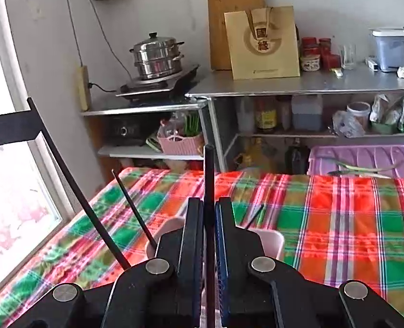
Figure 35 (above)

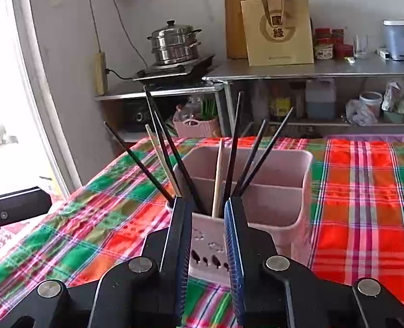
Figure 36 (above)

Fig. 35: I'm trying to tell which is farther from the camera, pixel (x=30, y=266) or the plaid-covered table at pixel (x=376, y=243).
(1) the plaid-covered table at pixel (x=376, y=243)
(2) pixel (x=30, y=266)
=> 2
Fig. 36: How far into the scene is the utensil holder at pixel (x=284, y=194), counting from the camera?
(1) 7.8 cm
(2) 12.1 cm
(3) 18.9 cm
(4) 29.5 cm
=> 4
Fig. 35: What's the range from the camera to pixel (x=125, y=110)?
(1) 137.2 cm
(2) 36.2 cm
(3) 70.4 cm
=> 1
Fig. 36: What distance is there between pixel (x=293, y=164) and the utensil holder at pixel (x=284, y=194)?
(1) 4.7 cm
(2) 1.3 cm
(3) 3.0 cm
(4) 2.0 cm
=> 1
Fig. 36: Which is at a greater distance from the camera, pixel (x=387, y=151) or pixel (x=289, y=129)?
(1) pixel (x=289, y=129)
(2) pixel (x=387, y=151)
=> 1
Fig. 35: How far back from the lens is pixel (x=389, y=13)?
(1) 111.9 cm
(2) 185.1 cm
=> 1
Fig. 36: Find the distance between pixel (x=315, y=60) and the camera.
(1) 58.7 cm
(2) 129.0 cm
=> 2
